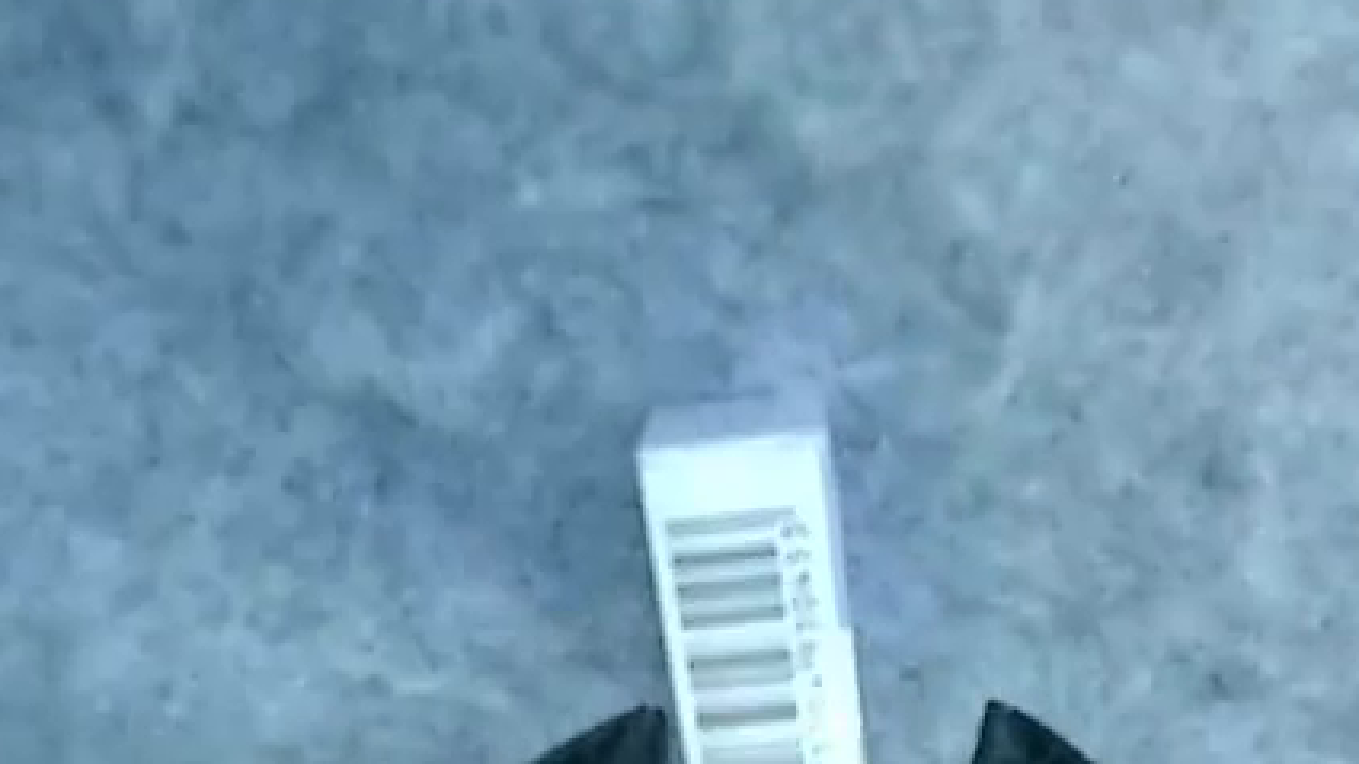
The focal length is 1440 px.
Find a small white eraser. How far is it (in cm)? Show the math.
Pixel: (765, 736)
Endpoints: (678, 750), (862, 727)
Span in pixels = sqrt((862 - 678)^2 + (750 - 727)^2) = 185 px
Real span ≈ 1.6 cm
Depth = focal length * real span / span in pixels = 1440 * 1.6 / 185 = 12.5 cm
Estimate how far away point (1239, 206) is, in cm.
12.3
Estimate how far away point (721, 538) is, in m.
0.12
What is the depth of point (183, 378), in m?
0.13
